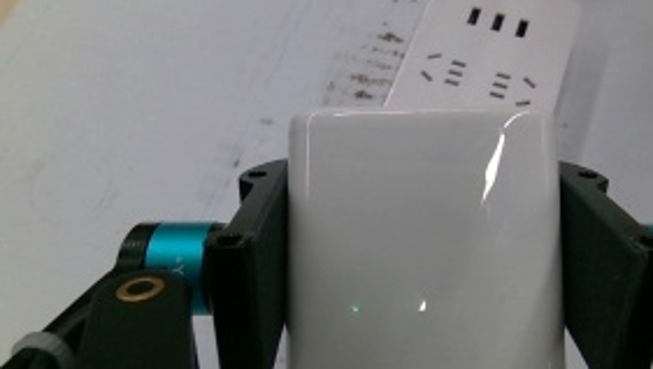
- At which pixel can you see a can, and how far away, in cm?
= Not found.
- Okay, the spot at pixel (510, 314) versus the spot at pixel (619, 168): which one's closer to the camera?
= spot at pixel (510, 314)
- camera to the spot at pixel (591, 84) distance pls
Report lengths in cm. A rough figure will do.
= 29
